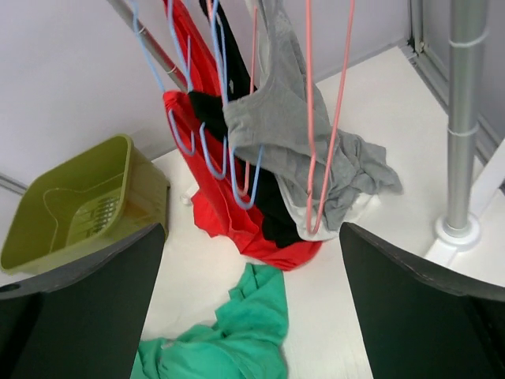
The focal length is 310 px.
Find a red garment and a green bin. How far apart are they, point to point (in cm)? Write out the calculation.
Red garment: pixel (218, 215), depth ≈ 54.8 cm
Green bin: pixel (93, 200), depth ≈ 89.6 cm
Difference across the image ≈ 40.6 cm
Depth difference = 89.6 − 54.8 = 34.8 cm
Distance = √(difference across the image² + depth difference²) = √(40.6² + 34.8²) = 53.5 cm
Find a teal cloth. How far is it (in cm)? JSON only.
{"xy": [241, 347], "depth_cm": 46.0}
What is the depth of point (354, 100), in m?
0.677
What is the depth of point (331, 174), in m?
0.494
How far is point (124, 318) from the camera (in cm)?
10.7
